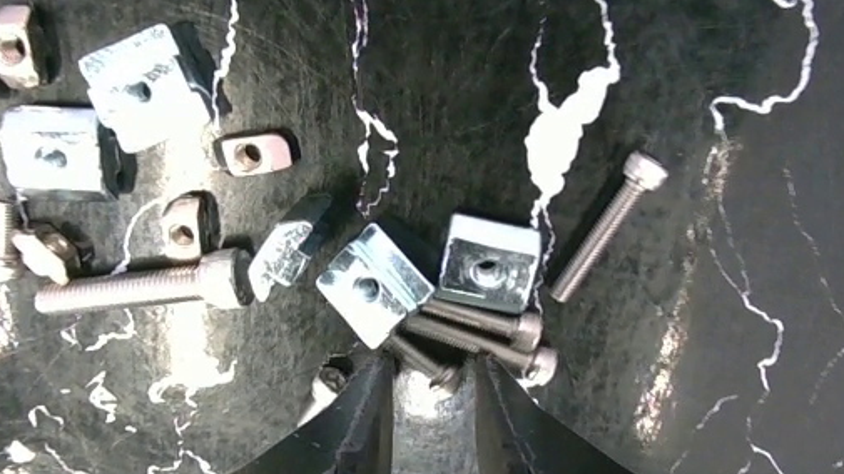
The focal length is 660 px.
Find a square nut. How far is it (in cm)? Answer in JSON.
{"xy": [490, 264], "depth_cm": 13.7}
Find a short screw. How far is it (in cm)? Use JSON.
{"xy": [645, 176], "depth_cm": 13.1}
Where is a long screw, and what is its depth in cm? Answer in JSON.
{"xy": [538, 364], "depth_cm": 15.0}
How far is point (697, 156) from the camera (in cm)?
13.4
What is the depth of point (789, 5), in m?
0.12
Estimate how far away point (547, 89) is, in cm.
13.0
